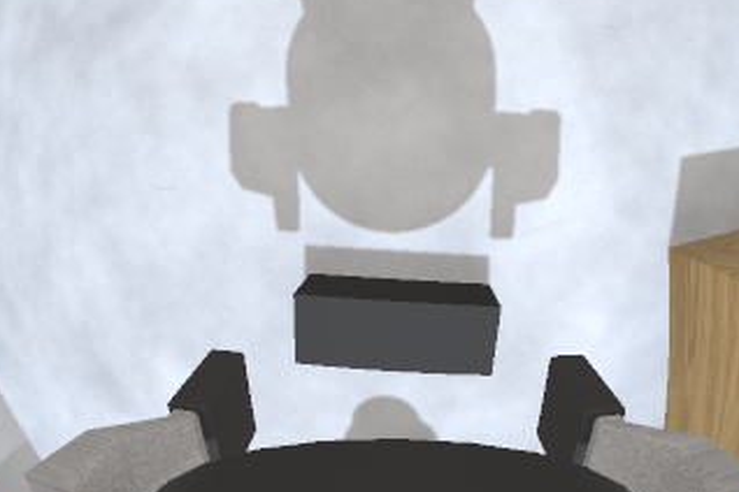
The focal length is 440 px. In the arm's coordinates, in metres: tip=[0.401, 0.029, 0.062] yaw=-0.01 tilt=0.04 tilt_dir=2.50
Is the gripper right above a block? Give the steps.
Block: pixel (396, 326)
Where the gripper would land: (402, 317)
Offset right in the image ≈ -0.002 m
Offset up in the image ≈ -0.003 m
Image right, in the arm's axes = (cos(yaw), sin(yaw)) = (cos(-0.01), sin(-0.01)) = (1.000, -0.010)
Image up, in the arm's axes = (-sin(yaw), cos(yaw)) = (0.010, 1.000)
Move = offset right · image right + offset up · image up = -0.002 · (1.000, -0.010) + (-0.003) · (0.010, 1.000) = (-0.002, -0.003) m
Goal = tip + move = (0.401, 0.029) + (-0.002, -0.003) = (0.399, 0.026) m
Distance to move = √((-0.002)² + (-0.003)²) = 0.004 m
Lined up (within 0.02 m)? 0.004 < 0.02, so yes
